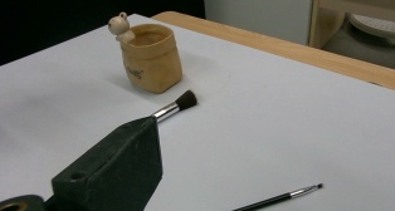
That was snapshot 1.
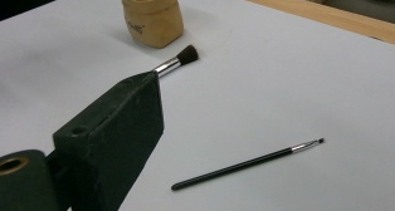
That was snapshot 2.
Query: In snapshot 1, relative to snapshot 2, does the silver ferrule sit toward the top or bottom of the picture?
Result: Bottom.
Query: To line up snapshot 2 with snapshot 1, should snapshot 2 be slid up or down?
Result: Down.
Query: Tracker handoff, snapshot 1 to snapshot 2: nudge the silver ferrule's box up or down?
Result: Up.
